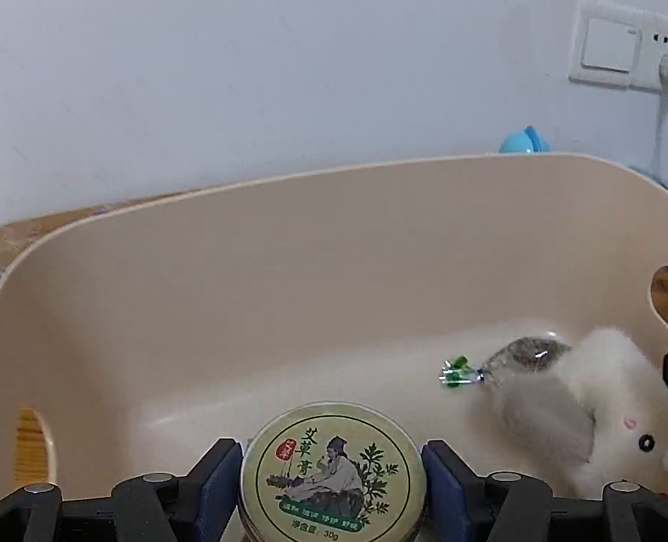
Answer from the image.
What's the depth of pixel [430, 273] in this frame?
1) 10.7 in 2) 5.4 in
1
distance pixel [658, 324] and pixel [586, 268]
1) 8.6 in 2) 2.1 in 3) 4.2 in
2
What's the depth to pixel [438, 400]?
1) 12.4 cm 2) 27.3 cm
2
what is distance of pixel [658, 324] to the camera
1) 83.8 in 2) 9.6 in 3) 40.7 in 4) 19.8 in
2
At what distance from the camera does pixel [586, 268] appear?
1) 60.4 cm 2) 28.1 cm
2
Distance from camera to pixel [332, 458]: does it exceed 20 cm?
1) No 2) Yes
1
